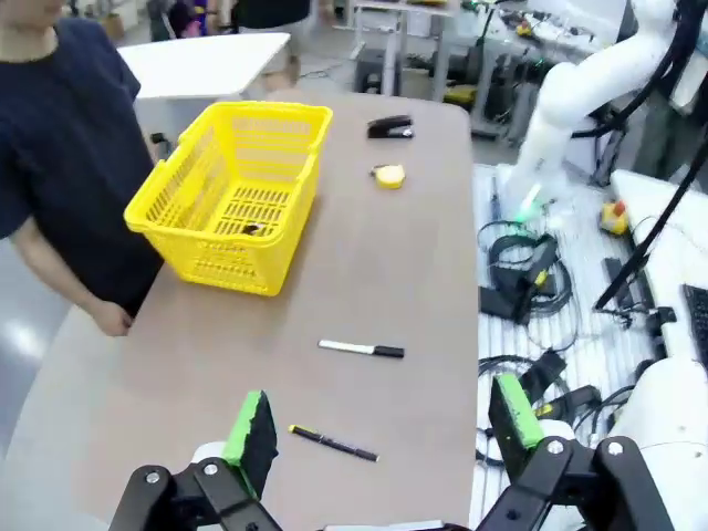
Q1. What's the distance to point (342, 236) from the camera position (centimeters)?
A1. Around 77.3 cm

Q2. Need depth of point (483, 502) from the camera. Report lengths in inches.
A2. Around 23.5 in

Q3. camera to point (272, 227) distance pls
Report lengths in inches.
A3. Around 30.5 in

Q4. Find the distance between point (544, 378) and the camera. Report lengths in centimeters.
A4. Around 72.2 cm

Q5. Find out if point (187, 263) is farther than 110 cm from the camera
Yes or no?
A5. No

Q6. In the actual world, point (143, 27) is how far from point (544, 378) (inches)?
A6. Around 204.8 in

